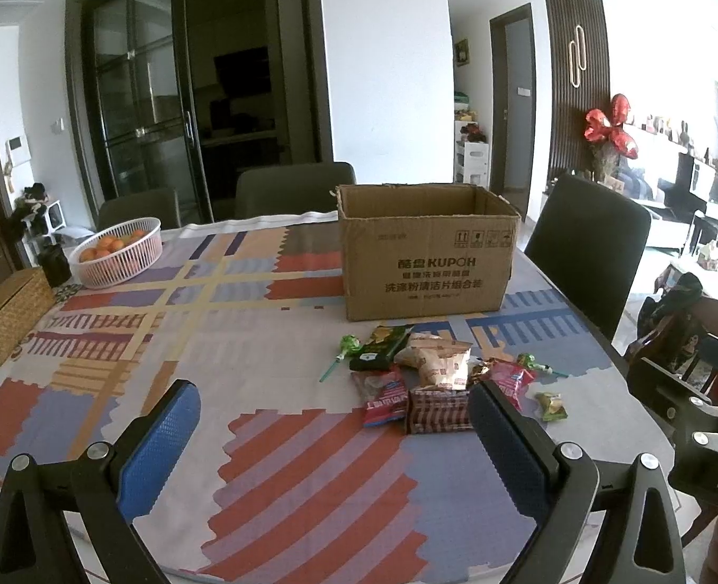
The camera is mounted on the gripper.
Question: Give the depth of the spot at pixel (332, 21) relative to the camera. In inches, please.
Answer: 42.8 inches

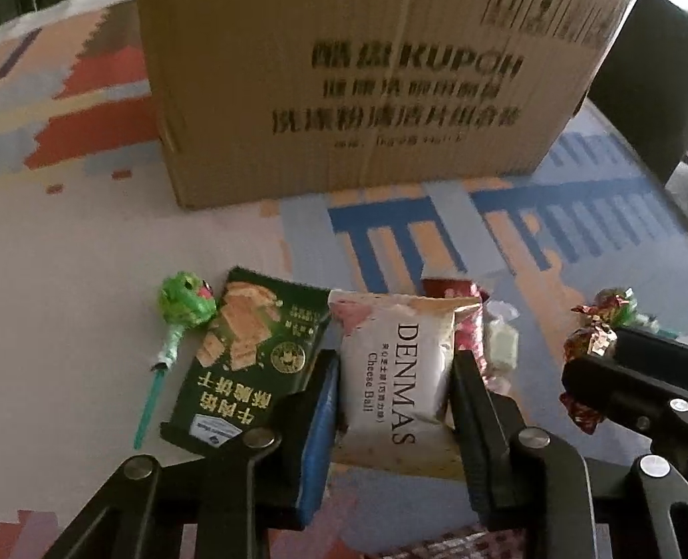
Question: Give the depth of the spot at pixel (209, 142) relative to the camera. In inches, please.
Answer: 6.6 inches

